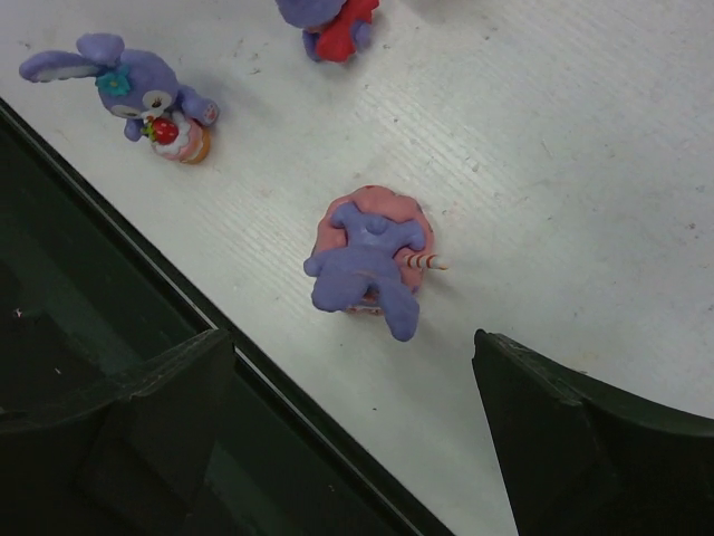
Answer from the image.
- Tell me the along-axis distance from the gripper's tips to the purple bunny seen at (370, 235). I need it in cm. Answer in JSON.
- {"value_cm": 5.7}
- what's the forward distance to the lilac bunny seen at (140, 88) from the fingertips along the gripper's pointing direction
I need it in cm. Answer in JSON.
- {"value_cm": 10.6}
- Relative to where the hand is now, is the lilac bunny seen at (140, 88) left or right? Answer in JSON.
- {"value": "left"}
